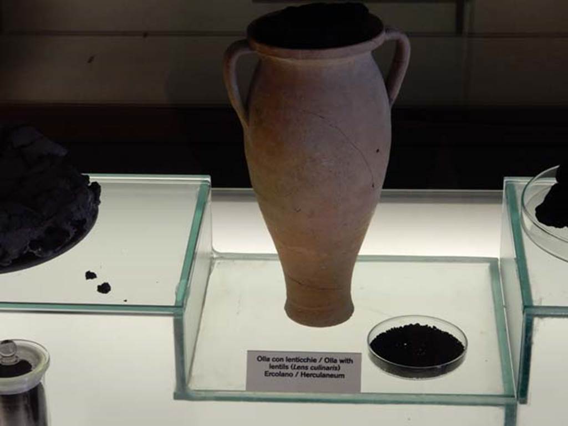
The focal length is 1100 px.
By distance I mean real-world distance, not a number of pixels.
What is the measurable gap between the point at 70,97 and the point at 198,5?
20 cm

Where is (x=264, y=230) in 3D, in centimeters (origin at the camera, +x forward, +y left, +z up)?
(129, 2, -2)

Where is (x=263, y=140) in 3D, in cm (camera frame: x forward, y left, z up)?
(99, 2, 7)

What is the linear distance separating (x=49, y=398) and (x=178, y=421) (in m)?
0.14

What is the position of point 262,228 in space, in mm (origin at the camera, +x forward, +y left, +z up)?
(1291, 25, -18)

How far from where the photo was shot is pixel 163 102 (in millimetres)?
1315

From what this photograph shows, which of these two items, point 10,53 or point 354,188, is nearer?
point 354,188

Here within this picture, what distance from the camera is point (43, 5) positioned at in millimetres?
1251

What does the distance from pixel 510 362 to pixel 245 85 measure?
452mm

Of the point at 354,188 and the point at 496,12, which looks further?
the point at 496,12

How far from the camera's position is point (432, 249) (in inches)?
49.7

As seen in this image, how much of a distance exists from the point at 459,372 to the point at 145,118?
495 millimetres

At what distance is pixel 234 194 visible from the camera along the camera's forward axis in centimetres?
133

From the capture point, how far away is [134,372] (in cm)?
114

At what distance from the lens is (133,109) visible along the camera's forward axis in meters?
1.32

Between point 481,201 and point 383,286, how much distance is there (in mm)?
199

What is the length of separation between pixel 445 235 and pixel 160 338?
36 cm

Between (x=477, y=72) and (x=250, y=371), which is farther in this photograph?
(x=477, y=72)

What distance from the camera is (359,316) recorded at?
3.79 ft

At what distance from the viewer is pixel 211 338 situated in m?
1.15

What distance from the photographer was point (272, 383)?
3.48 feet
